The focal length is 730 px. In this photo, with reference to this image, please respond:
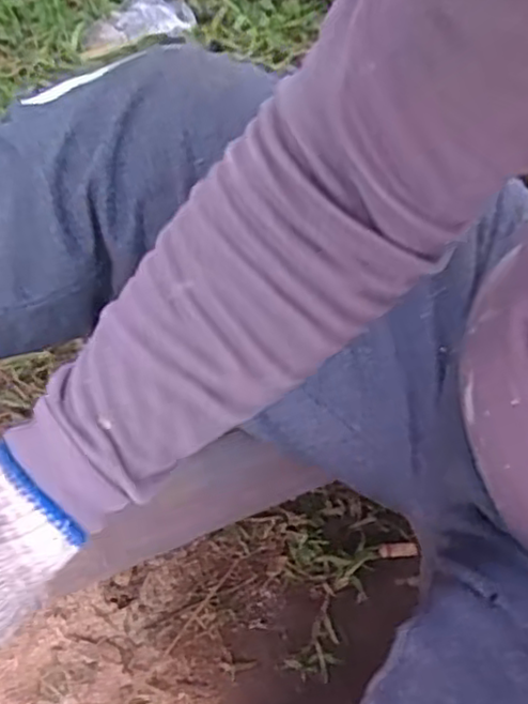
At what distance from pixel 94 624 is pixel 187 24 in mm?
756

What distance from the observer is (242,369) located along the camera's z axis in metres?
0.306

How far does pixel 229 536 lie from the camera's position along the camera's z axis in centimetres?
58.8

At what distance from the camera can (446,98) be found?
267mm

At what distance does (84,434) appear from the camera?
0.931ft

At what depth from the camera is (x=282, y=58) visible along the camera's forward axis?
3.216ft

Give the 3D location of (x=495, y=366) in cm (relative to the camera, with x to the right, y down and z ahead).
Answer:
(9.9, 1.1, 34.6)

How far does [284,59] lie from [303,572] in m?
0.658

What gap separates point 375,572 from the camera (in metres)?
0.608

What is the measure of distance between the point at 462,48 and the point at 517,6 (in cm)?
1.7

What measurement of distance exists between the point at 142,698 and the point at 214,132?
15.45 inches

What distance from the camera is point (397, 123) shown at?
276mm

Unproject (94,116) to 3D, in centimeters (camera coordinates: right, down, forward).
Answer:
(-10.3, -13.4, 45.0)

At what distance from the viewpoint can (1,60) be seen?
92.1 centimetres

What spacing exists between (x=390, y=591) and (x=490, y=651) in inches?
14.37

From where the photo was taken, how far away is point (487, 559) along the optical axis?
0.351m

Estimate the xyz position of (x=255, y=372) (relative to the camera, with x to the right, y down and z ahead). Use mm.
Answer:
(-5, 11, 313)
